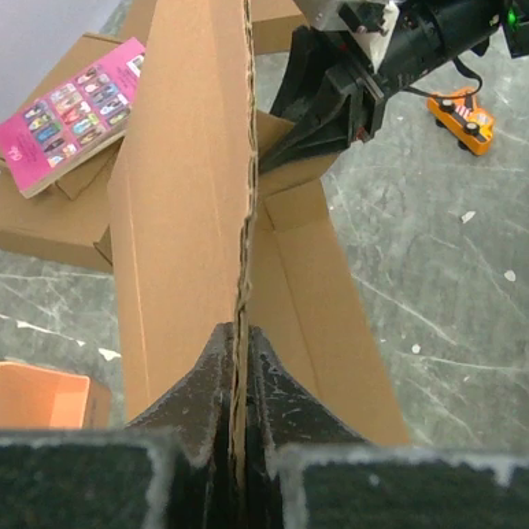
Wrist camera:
How far away from the viewer does the small orange toy sit?
Answer: 53.9 centimetres.
Tell me the width of the small orange toy in the real world.
Answer: 4.2 centimetres.
